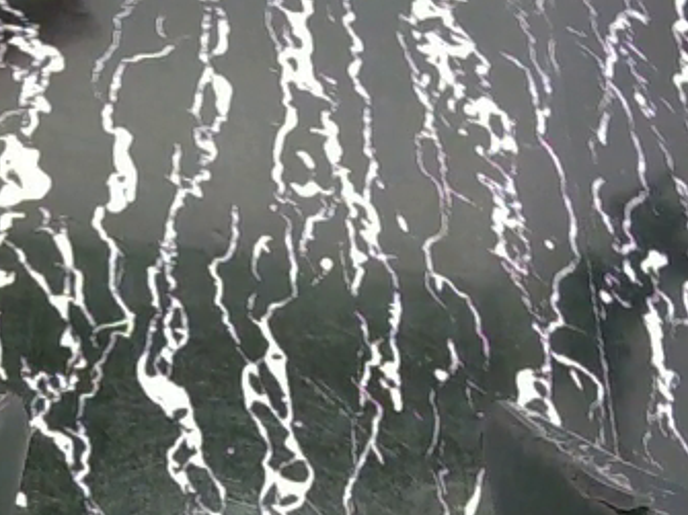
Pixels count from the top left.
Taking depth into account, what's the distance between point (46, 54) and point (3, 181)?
86 mm
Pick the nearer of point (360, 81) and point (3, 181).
point (3, 181)
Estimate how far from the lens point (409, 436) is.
435 mm
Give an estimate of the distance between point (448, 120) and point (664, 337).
197 mm
